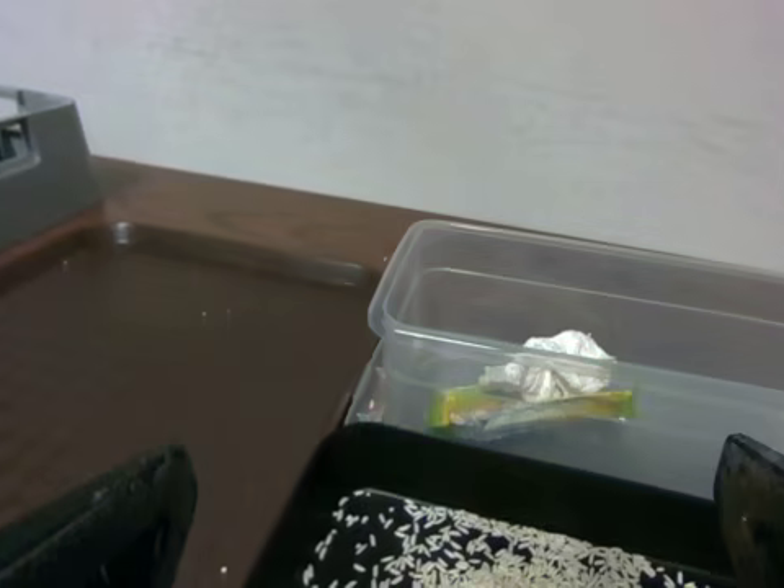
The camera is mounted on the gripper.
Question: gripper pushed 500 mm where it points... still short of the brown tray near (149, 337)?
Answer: No

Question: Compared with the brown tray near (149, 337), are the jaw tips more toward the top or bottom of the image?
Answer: Bottom

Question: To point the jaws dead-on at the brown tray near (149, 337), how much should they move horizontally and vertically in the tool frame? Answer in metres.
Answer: Left: 0.209 m, down: 0.112 m

